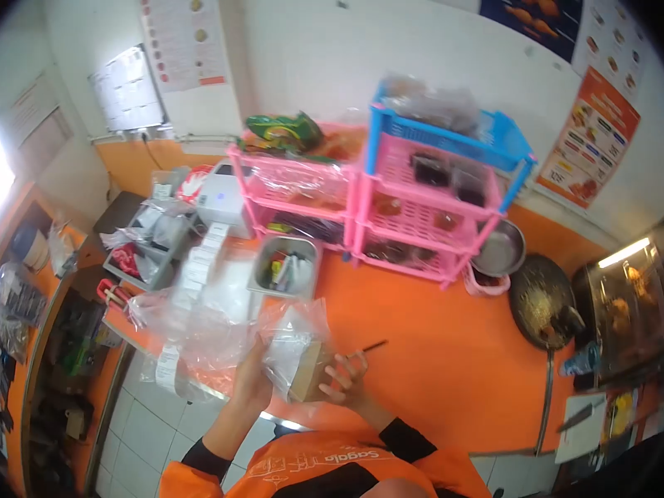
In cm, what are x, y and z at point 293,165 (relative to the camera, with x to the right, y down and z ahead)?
(-7.6, -16.9, 49.2)

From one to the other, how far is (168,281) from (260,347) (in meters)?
0.54

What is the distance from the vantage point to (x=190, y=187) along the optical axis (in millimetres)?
754

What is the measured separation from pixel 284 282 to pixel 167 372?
0.40 metres

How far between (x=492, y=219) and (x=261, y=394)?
20.57 inches

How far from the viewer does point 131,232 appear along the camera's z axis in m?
0.62

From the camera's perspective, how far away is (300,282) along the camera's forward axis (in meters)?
0.68

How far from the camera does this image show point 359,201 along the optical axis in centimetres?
52.9

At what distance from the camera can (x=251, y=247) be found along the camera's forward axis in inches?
31.10

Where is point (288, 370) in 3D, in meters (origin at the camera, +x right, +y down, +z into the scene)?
(-0.065, 0.189, 0.359)

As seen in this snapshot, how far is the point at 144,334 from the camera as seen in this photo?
0.56 meters

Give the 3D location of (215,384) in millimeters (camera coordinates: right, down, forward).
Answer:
(-286, 337, 519)

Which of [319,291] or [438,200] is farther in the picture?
[319,291]

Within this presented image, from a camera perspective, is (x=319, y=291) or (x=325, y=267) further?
(x=325, y=267)

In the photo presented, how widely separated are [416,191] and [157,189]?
2.784 ft

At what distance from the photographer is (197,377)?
1.661 ft

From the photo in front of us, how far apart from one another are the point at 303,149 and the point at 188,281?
0.48 m

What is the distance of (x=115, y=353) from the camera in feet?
3.48

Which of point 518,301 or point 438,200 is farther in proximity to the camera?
point 518,301

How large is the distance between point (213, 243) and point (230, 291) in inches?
5.95

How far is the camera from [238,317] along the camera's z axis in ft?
2.00
